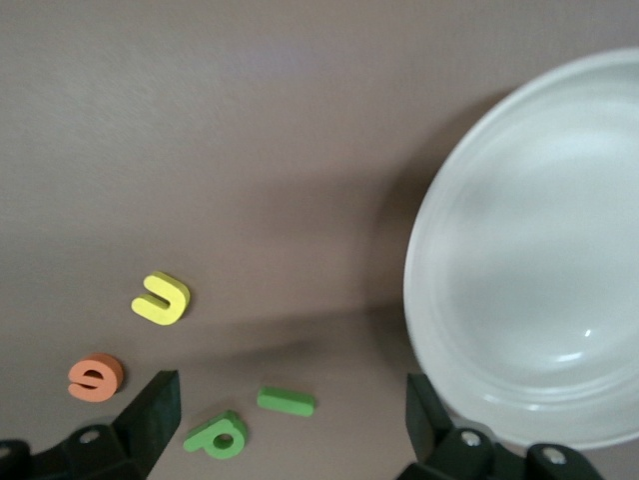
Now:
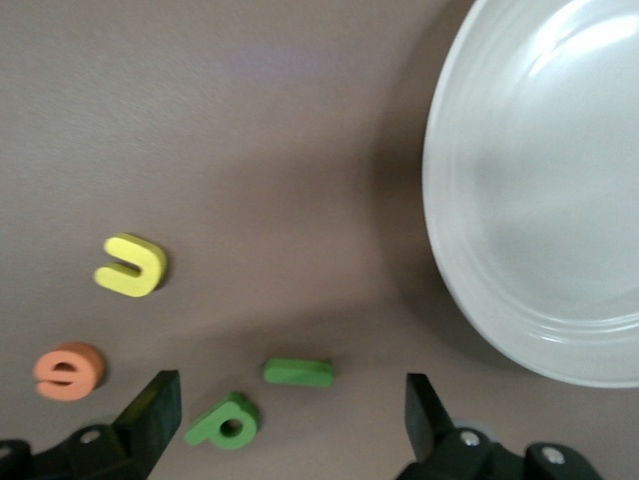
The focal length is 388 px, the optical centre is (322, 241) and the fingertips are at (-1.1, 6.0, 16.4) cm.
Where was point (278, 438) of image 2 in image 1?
[261, 455]
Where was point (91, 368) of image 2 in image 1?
[114, 377]
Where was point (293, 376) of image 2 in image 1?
[280, 404]
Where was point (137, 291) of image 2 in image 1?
[163, 320]
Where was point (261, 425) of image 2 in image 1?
[248, 441]
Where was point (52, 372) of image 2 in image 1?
[82, 377]
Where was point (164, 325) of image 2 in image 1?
[180, 348]
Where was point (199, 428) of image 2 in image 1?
[195, 438]
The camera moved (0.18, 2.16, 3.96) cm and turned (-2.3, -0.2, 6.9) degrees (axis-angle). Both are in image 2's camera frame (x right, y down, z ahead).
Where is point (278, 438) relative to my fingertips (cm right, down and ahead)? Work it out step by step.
Match in image 1: (261, 455)
Lens distortion: small
Without the rotation = (261, 455) rotated by (2.3, 0.2, -6.9) degrees = (288, 441)
Parallax in x = 288 − 278 = 10 px
Pixels from centre = 288 − 322 = -34 px
Depth = (focal length × move right − pixels from centre × move ahead) ÷ parallax = (388 × 0.18 − (-34) × 3.96) ÷ 10 = (69.84 − (-134.64)) ÷ 10 = 204.48 ÷ 10 = 20.4 cm
Right of the camera = (x − centre x) × depth ÷ focal length = (278 − 322) × 20.4 ÷ 388 = -2.3 cm
Down from the camera = (y − centre y) × depth ÷ focal length = (438 − 241) × 20.4 ÷ 388 = 10.4 cm
Offset = (right, down, depth) − fingertips = (-2.3, 10.4, 20.4) − (-1.1, 6.0, 16.4) = (-1.2, 4.4, 4.0) cm
Between the fingers? no
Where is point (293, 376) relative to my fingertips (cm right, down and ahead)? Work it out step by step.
Match in image 1: (280, 404)
Lens distortion: small
Without the rotation = (280, 404) rotated by (2.3, 0.2, -6.9) degrees = (301, 390)
Parallax in y = 390 − 376 = 14 px
Pixels from centre = 390 − 241 = 149 px
Depth = (focal length × move down − pixels from centre × move ahead) ÷ parallax = (388 × 2.16 − 149 × 3.96) ÷ 14 = (838.08 − 590.04) ÷ 14 = 248.04 ÷ 14 = 17.7 cm
Right of the camera = (x − centre x) × depth ÷ focal length = (293 − 322) × 17.7 ÷ 388 = -1.3 cm
Down from the camera = (y − centre y) × depth ÷ focal length = (376 − 241) × 17.7 ÷ 388 = 6.2 cm
Offset = (right, down, depth) − fingertips = (-1.3, 6.2, 17.7) − (-1.1, 6.0, 16.4) = (-0.2, 0.2, 1.3) cm
Between the fingers? maybe
